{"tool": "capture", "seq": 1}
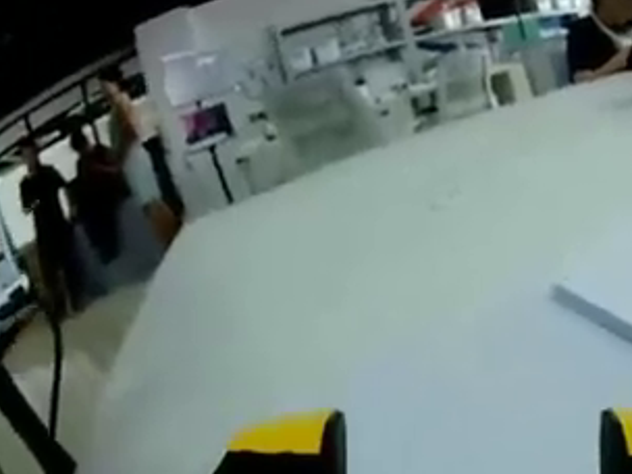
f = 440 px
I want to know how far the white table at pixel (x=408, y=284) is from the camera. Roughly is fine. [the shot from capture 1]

0.4 m

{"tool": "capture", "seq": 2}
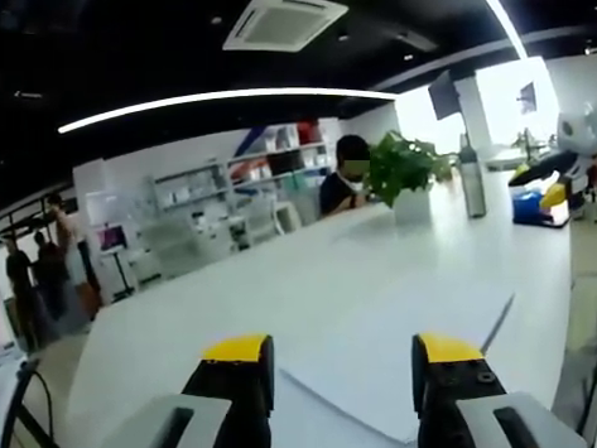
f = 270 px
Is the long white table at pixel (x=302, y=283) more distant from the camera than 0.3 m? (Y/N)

Y

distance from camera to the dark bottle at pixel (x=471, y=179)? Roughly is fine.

0.7 m

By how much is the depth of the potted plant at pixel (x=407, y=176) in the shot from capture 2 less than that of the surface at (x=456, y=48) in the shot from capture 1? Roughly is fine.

4.1 m

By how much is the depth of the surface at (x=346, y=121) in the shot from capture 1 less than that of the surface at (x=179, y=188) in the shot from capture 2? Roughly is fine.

3.1 m

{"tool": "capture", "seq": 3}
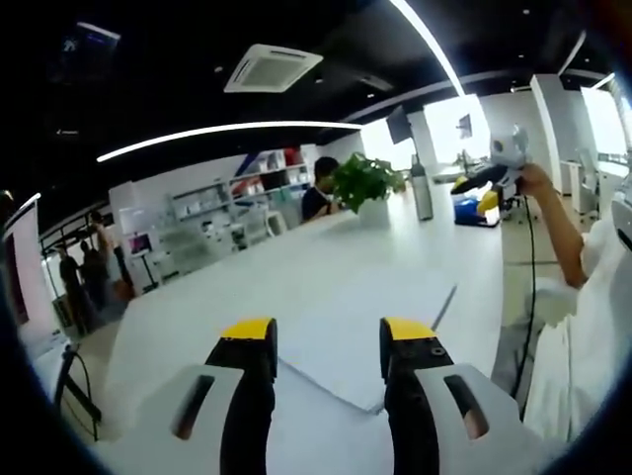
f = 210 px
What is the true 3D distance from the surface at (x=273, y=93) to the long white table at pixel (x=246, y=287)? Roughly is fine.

3.7 m

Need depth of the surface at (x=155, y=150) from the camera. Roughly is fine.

3.2 m

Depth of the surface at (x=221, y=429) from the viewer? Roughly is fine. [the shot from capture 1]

0.3 m

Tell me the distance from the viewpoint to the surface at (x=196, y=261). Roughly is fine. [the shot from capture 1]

0.8 m

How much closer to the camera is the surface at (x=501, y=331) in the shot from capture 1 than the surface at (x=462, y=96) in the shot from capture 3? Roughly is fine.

3.3 m

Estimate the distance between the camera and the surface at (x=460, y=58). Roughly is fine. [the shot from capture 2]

3.8 m

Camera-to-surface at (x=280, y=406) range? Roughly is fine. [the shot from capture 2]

0.3 m

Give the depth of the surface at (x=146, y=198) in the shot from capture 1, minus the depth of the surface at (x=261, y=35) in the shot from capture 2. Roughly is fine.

1.7 m

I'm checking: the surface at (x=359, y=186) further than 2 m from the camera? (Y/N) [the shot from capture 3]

N

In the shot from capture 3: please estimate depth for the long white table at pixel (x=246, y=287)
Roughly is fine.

0.6 m

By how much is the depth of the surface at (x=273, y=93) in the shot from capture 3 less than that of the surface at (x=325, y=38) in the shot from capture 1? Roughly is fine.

1.8 m

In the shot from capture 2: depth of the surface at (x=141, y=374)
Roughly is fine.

0.4 m

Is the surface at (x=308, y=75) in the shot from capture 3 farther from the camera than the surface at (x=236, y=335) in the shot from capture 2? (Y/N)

Y

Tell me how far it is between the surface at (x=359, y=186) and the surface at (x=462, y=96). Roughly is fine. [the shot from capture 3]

5.3 m

